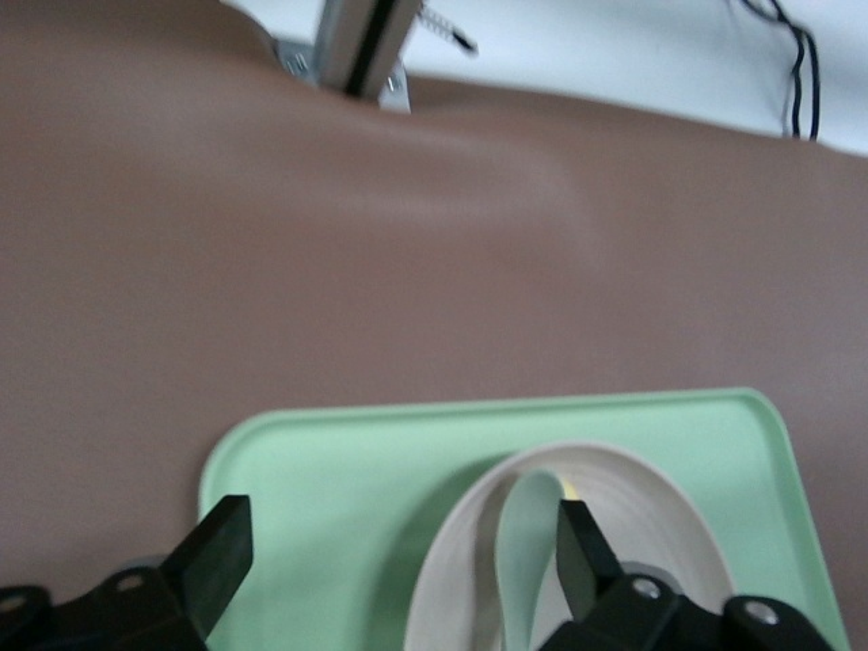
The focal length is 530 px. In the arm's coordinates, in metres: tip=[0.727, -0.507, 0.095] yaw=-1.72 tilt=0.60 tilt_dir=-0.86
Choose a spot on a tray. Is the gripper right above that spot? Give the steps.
Tray: pixel (354, 487)
Going straight down, the gripper lands at: (342, 529)
Gap right in the image ≈ 0.004 m
Gap up in the image ≈ 0.018 m
Image right, in the arm's axes = (cos(yaw), sin(yaw)) = (cos(-1.72), sin(-1.72)) = (-0.149, -0.989)
Image up, in the arm's axes = (-sin(yaw), cos(yaw)) = (0.989, -0.149)
Move = gap right * image right + gap up * image up = 0.004 * (-0.149, -0.989) + 0.018 * (0.989, -0.149) = (0.017, -0.007) m
New position = tip + move = (0.727, -0.507) + (0.017, -0.007) = (0.744, -0.514) m
Distance to move = sqrt(0.017^2 + (-0.007)^2) = 0.018 m
Lined up (within 0.02 m)? 0.018 < 0.02, so yes
